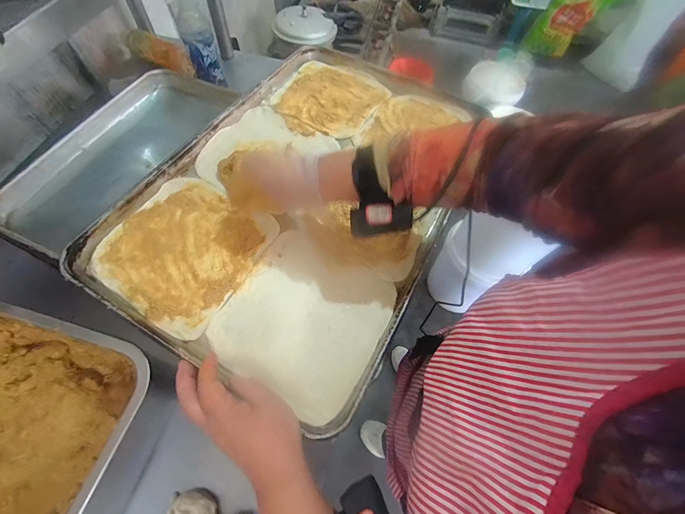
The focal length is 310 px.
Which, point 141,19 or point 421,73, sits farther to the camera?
point 421,73

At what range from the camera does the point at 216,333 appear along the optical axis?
36.3 centimetres

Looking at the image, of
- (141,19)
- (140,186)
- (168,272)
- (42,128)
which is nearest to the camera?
(168,272)

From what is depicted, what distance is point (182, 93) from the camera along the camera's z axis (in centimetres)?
61.2

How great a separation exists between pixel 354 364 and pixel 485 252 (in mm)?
847

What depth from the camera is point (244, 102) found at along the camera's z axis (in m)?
0.545

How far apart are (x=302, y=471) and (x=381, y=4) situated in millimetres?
2569

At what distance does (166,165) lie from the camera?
46.3 centimetres

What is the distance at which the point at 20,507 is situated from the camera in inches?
13.10

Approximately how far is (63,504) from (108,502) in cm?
7.2

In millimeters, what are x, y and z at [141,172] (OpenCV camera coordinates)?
(-345, -144, 533)

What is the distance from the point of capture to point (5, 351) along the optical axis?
42.3cm

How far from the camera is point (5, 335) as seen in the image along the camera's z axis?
16.77 inches

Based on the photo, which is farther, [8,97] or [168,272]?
[8,97]

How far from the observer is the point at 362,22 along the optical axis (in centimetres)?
176.8

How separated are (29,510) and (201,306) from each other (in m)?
0.269

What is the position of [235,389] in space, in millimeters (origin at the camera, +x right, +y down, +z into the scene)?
(-108, 133, 314)

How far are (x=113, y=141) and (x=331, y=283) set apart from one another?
0.477 meters

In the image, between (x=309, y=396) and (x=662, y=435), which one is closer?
(x=662, y=435)

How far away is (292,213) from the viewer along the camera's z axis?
17.60 inches

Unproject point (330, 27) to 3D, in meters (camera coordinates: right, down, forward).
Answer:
(-0.053, -1.031, 1.392)

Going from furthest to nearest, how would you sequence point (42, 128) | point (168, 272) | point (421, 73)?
point (421, 73) → point (42, 128) → point (168, 272)

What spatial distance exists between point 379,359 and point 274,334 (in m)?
0.127
